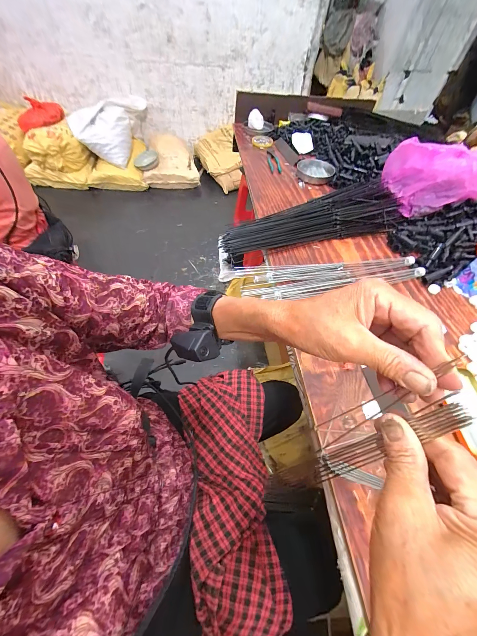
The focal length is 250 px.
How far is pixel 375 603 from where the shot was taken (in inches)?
5.32

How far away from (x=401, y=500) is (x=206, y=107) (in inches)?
108.81

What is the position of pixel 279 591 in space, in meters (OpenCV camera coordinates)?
(0.069, 0.460, 0.416)

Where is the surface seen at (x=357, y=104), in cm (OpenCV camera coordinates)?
(52.6, -94.3, 109.1)

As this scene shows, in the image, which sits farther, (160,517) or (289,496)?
(289,496)

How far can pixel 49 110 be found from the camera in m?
1.733

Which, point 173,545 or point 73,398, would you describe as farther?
point 173,545

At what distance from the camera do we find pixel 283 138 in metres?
1.011

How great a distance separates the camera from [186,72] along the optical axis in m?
1.773

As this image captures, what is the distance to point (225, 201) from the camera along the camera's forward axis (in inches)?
79.87

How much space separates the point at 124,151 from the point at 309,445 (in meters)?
2.270

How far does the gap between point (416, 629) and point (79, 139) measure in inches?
99.74

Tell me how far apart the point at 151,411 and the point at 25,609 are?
1.073ft

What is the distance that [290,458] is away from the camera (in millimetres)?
923

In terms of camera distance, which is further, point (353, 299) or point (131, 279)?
point (131, 279)

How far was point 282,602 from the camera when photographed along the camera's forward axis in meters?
0.412

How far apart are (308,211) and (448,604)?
2.388 ft

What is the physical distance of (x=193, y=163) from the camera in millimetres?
2006

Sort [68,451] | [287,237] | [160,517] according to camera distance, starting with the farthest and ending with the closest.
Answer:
[287,237], [160,517], [68,451]

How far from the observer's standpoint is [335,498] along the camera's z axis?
1.155 ft

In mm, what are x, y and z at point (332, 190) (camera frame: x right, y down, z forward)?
(317, -430, 831)

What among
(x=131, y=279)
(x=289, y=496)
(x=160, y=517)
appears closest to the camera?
(x=131, y=279)

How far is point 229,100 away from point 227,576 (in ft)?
8.936
